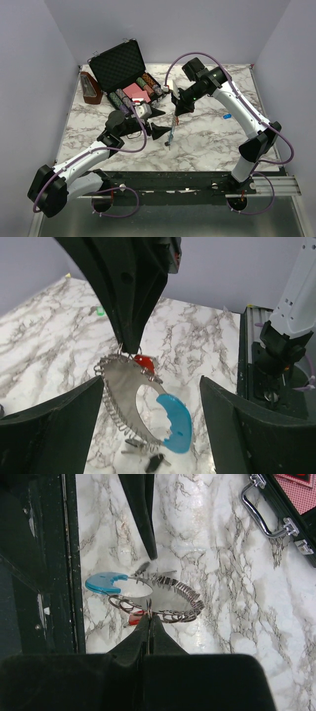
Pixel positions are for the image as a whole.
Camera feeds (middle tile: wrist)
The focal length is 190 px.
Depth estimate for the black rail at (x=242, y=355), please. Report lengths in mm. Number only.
536

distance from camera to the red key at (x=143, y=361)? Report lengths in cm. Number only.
19.2

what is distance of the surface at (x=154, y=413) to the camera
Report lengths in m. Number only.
0.401

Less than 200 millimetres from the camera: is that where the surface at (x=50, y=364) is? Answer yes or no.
no

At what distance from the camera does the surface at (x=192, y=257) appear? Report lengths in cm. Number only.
64.4

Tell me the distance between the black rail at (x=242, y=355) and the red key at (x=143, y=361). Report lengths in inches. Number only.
16.7

